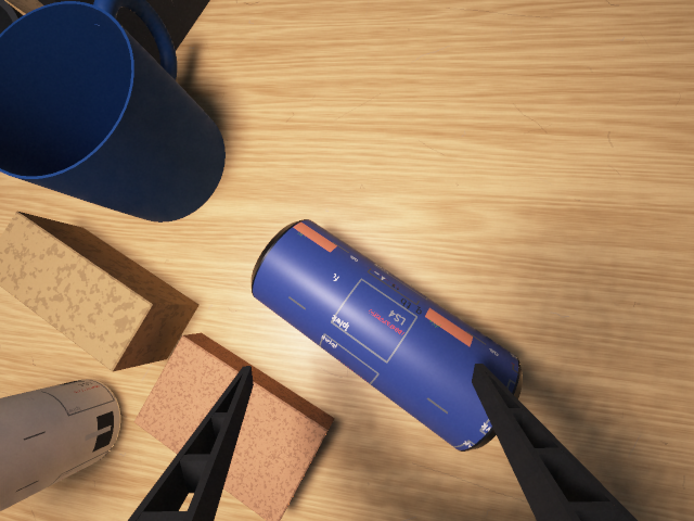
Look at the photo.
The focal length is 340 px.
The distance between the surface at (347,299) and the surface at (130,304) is 12 cm.
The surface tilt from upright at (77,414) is 0 degrees.
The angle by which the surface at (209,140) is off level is 88 degrees.
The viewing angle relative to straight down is 11 degrees.
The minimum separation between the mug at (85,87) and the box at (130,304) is 3 cm.
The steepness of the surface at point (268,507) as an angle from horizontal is 0 degrees.
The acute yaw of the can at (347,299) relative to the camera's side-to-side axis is 35 degrees.
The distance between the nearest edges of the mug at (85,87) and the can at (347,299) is 7 cm.
